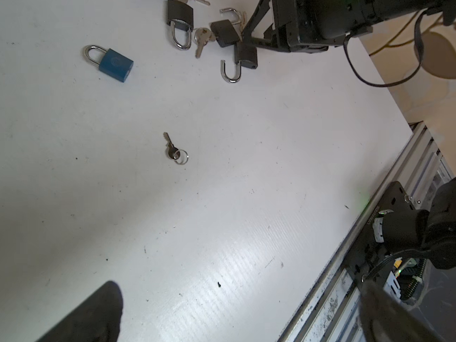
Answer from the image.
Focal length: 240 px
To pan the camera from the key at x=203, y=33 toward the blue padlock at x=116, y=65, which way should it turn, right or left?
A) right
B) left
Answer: B)
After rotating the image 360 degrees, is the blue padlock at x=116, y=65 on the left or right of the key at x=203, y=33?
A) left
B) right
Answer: A)
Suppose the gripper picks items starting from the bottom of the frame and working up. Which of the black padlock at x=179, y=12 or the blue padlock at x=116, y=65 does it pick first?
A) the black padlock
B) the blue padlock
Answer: B)
